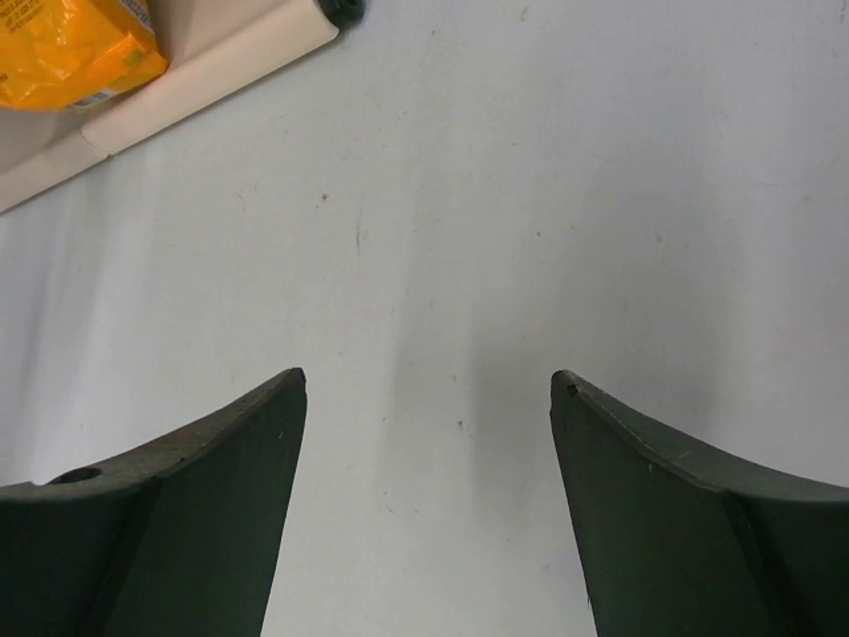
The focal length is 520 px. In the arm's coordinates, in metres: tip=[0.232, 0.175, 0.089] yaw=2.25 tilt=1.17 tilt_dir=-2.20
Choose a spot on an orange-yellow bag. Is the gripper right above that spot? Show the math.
Orange-yellow bag: pixel (72, 53)
Spot straight below the gripper: (518, 388)
Offset right in the image ≈ -0.238 m
Offset up in the image ≈ 0.202 m
Image right, in the arm's axes = (cos(yaw), sin(yaw)) = (cos(2.25), sin(2.25)) = (-0.628, 0.778)
Image up, in the arm's axes = (-sin(yaw), cos(yaw)) = (-0.778, -0.628)
Move = offset right × image right + offset up × image up = -0.238 × (-0.628, 0.778) + 0.202 × (-0.778, -0.628) = (-0.008, -0.312) m
Target = tip + move = (0.232, 0.175) + (-0.008, -0.312) = (0.224, -0.137) m
Distance to move = √((-0.008)² + (-0.312)²) = 0.312 m
Lined up (within 0.02 m)? 0.312 ≥ 0.02, so no
